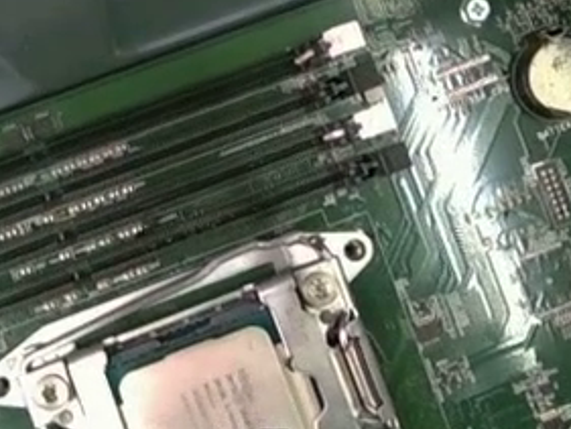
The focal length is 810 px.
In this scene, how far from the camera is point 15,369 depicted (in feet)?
0.638

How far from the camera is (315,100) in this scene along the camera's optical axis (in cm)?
20.1

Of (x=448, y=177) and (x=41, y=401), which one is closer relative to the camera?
(x=41, y=401)

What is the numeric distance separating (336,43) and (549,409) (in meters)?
0.109

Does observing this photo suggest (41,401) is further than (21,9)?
Yes

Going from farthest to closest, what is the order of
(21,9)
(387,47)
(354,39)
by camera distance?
1. (387,47)
2. (354,39)
3. (21,9)

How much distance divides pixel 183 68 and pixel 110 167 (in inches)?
1.21

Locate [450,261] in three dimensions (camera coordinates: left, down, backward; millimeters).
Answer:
(-41, 12, -213)

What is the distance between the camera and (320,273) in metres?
0.201

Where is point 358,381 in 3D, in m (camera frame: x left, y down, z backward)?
(-0.017, 0.040, -0.203)

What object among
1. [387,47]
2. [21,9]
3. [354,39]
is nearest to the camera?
[21,9]

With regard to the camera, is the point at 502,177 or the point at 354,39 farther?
the point at 502,177

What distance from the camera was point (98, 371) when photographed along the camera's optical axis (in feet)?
0.632

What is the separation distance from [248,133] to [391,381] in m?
0.072

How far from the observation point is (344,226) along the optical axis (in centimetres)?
20.8

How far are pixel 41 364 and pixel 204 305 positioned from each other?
1.66 inches

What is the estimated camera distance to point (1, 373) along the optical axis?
0.194 meters

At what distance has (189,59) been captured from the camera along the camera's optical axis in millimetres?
199

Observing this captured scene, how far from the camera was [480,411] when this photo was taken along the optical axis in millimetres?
215

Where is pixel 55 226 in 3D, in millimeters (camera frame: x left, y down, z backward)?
(57, 3, -195)

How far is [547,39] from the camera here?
0.684 feet

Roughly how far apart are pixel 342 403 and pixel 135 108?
0.088 m

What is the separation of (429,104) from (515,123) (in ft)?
0.076
